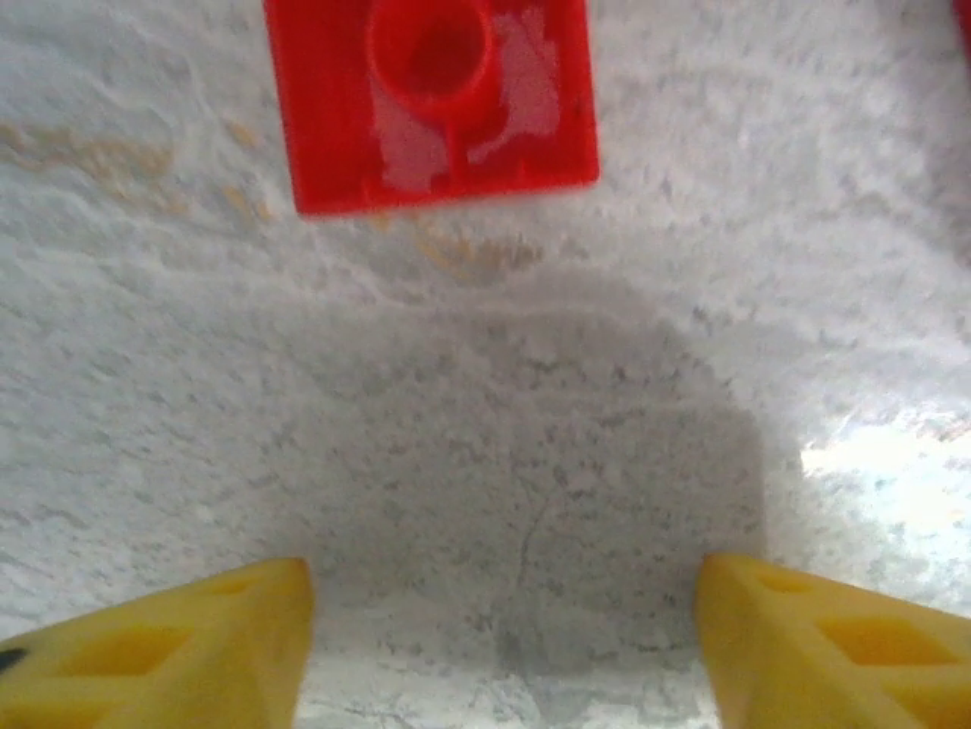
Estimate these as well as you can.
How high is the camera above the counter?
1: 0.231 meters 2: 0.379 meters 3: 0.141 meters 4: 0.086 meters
4

